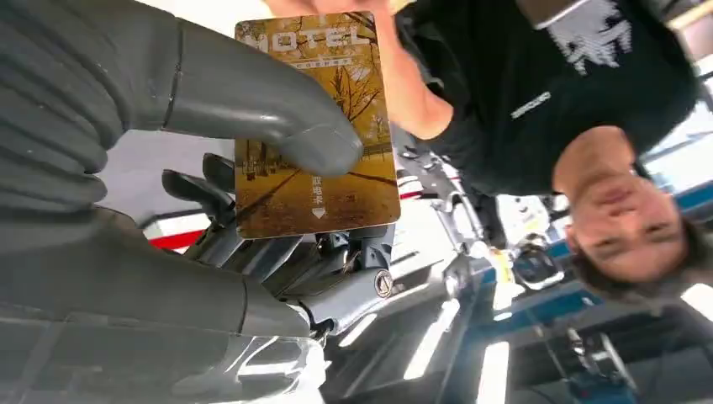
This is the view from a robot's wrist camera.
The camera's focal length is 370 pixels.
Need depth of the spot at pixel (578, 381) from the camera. about 6.4 ft
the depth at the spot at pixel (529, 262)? about 6.7 ft
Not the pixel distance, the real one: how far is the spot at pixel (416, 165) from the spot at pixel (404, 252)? about 16.6 ft
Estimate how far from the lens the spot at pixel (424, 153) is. about 6.7 ft
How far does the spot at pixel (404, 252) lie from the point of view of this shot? about 22.9 ft
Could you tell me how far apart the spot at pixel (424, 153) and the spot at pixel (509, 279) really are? about 2.8 ft
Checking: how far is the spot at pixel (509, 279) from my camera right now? about 6.7 ft
